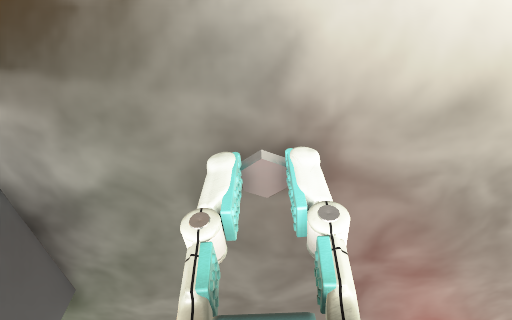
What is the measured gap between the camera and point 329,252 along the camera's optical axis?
0.272 feet

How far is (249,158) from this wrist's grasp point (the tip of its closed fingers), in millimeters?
12

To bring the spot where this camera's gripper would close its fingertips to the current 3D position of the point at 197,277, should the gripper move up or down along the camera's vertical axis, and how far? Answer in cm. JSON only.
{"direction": "down", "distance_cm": 2.2}

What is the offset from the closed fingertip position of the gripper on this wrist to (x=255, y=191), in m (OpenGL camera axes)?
(-0.003, -0.005, -0.011)

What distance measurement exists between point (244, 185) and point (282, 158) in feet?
0.065

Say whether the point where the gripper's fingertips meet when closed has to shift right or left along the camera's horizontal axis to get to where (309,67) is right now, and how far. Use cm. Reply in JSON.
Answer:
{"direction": "right", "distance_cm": 2.2}

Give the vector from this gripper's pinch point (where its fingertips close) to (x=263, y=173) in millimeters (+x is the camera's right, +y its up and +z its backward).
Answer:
(0, 3, -5)

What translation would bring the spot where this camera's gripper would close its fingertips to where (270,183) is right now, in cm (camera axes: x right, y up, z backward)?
(0.3, -0.1, -0.8)

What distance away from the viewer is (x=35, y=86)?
0.483ft

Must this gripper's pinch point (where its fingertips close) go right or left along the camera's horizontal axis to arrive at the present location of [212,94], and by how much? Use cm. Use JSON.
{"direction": "left", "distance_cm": 2.5}

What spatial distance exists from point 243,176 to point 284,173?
0.017 meters

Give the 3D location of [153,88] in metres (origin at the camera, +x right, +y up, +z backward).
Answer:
(-0.050, 0.035, -0.147)

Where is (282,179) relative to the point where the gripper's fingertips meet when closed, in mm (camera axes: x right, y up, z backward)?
(8, 1, -7)

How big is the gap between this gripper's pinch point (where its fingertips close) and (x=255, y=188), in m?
0.011

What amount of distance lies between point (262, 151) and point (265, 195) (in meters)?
0.021

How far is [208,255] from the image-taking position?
86 millimetres

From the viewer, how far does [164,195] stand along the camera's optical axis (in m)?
0.191

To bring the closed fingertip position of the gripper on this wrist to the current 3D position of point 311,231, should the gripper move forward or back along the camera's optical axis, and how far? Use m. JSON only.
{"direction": "back", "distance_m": 0.027}

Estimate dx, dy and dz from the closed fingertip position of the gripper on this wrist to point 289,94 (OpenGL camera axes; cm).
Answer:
(1.3, 4.1, -2.9)

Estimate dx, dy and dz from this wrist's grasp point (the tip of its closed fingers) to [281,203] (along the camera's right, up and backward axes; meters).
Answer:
(0.013, -0.019, -0.075)
